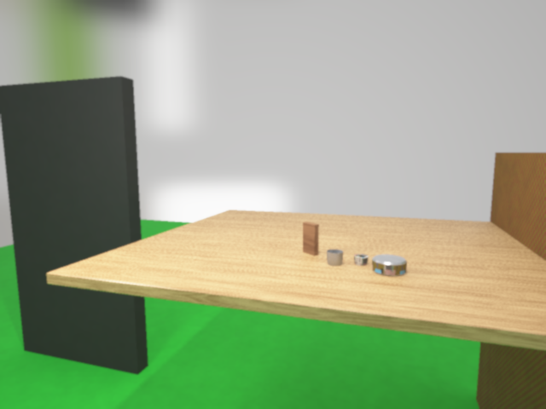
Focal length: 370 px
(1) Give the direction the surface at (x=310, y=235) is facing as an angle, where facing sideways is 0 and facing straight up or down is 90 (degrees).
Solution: 0 degrees.
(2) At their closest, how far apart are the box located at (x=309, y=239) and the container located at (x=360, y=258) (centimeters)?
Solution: 12.0 centimeters.
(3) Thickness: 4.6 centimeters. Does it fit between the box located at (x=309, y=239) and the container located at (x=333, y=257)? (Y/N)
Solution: Y.
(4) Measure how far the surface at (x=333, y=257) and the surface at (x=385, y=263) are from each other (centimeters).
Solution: 13.8 centimeters.
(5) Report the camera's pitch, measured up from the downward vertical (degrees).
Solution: 82 degrees.
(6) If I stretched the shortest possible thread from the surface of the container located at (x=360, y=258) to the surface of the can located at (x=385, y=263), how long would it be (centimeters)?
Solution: 2.6 centimeters.
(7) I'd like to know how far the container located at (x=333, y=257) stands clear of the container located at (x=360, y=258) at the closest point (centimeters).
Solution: 3.2 centimeters.
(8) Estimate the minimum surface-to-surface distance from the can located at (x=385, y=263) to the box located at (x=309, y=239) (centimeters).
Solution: 18.3 centimeters.
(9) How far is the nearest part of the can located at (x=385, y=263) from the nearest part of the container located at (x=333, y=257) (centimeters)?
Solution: 7.9 centimeters.
